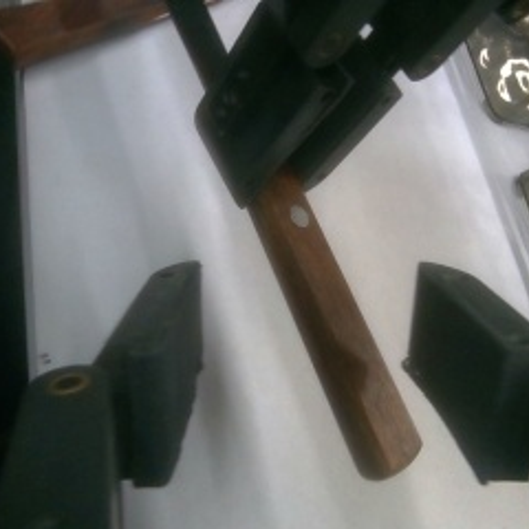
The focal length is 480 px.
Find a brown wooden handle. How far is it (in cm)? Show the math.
Pixel: (380, 433)
Edge pixels: (303, 339), (359, 314)
Apparent size = sqrt((359 - 303)^2 + (339 - 314)^2) = 61 px
True size: about 1.4 cm
Depth = focal length * true size / apparent size = 480 * 1.4 / 61 = 11.0 cm
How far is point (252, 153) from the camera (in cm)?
10.0
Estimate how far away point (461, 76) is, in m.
0.277
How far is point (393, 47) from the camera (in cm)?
10.3
